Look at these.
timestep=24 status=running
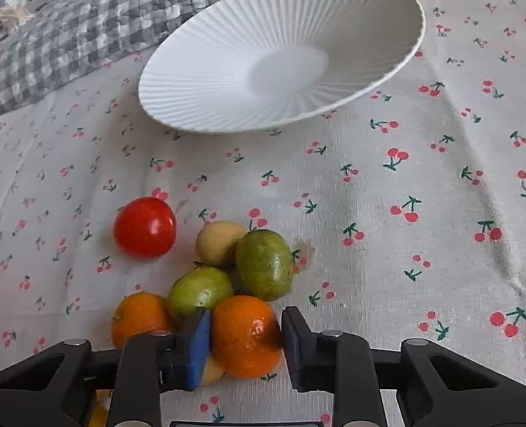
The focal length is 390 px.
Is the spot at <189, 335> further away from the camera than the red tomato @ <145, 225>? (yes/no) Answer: No.
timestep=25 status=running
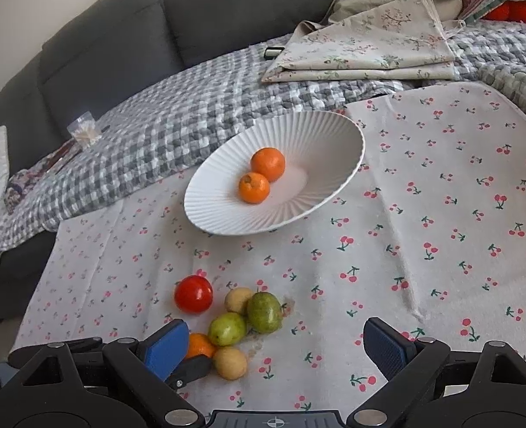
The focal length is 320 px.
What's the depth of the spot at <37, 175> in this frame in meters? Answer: The z-distance from the camera to the spot at <37, 175> is 0.921 m.
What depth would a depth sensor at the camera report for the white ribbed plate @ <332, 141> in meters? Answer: The white ribbed plate @ <332, 141> is at a depth of 0.368 m.
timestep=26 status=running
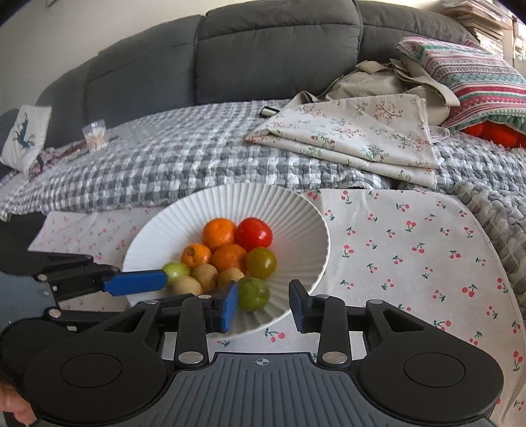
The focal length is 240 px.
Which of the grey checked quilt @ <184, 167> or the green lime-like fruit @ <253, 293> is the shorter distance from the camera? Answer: Looking at the grey checked quilt @ <184, 167> and the green lime-like fruit @ <253, 293>, the camera sits closer to the green lime-like fruit.
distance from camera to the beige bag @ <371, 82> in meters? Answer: The beige bag @ <371, 82> has a depth from the camera of 0.471 m.
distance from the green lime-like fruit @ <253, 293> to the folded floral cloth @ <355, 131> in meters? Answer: A string stretched from the green lime-like fruit @ <253, 293> to the folded floral cloth @ <355, 131> would measure 0.353 m.
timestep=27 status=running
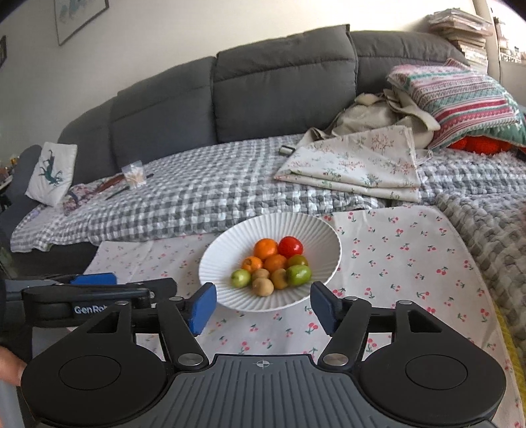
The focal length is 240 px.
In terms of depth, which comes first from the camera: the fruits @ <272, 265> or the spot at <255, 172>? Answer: Of the fruits @ <272, 265> and the spot at <255, 172>, the shallower in depth is the fruits @ <272, 265>.
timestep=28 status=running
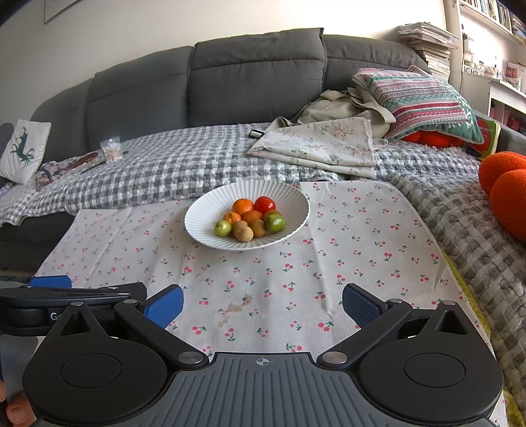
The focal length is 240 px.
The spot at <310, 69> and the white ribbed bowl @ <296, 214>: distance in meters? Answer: The distance separating the spot at <310, 69> and the white ribbed bowl @ <296, 214> is roughly 0.770 m.
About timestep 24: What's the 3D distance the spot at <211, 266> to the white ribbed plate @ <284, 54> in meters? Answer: Straight-line distance, the spot at <211, 266> to the white ribbed plate @ <284, 54>: 0.196 m.
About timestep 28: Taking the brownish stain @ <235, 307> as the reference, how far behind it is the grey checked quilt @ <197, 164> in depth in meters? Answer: The front-to-back separation from the brownish stain @ <235, 307> back to the grey checked quilt @ <197, 164> is 0.266 m.
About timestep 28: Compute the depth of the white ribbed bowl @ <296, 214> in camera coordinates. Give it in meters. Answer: From the look of it, the white ribbed bowl @ <296, 214> is 0.417 m from the camera.
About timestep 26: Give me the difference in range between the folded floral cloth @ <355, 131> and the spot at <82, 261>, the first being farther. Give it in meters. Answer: Along the optical axis, the folded floral cloth @ <355, 131> is offset behind the spot at <82, 261> by 0.248 m.
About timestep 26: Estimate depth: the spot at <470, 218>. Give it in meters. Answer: The image puts the spot at <470, 218> at a depth of 0.226 m.
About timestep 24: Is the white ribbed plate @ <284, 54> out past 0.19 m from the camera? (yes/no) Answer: Yes.
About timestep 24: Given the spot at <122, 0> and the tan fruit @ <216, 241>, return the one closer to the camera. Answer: Between the spot at <122, 0> and the tan fruit @ <216, 241>, the lens is nearest to the tan fruit @ <216, 241>.
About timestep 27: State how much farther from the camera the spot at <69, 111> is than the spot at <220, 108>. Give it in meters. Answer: The range offset of the spot at <69, 111> beyond the spot at <220, 108> is 0.276 m.
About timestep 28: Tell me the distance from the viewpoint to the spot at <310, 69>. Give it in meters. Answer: Looking through the camera, the spot at <310, 69> is about 0.848 m away.
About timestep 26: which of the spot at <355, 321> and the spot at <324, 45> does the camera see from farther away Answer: For the spot at <355, 321> versus the spot at <324, 45>, the deeper object is the spot at <324, 45>.
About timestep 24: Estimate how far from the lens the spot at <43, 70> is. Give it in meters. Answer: The spot at <43, 70> sits 0.428 m from the camera.
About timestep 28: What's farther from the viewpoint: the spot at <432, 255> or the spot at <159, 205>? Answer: Between the spot at <432, 255> and the spot at <159, 205>, the greater distance from the camera belongs to the spot at <159, 205>.
